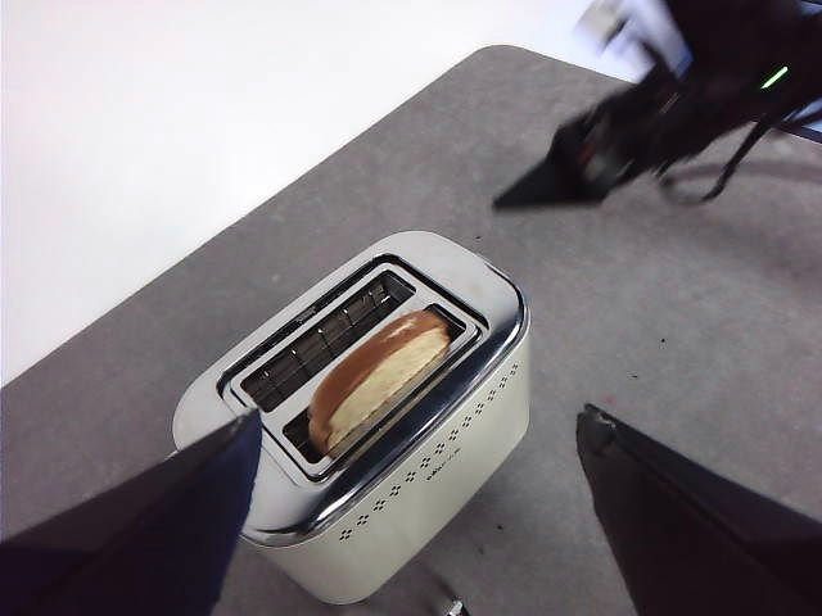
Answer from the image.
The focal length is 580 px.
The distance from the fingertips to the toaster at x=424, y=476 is 11.0 inches.
